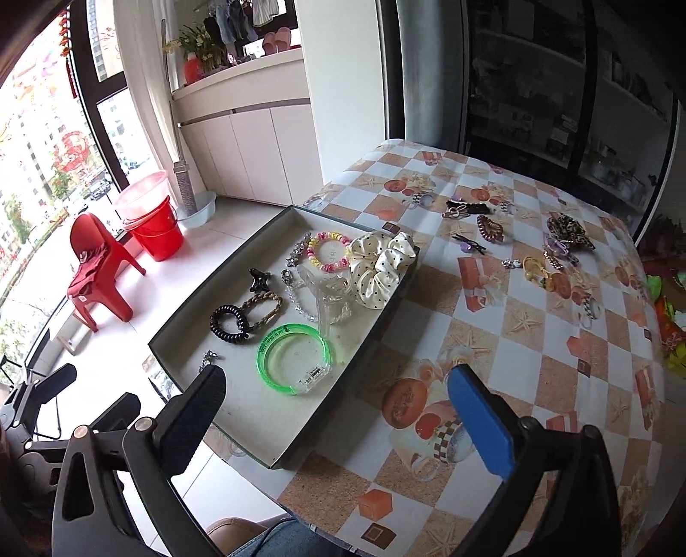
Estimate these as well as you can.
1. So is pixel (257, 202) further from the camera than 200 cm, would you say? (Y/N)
N
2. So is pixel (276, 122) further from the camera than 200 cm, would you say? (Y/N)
N
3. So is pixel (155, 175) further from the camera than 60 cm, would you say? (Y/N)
Y
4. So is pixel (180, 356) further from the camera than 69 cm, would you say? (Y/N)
N
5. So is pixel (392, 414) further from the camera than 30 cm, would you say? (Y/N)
N
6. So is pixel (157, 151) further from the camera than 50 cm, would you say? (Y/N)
Y
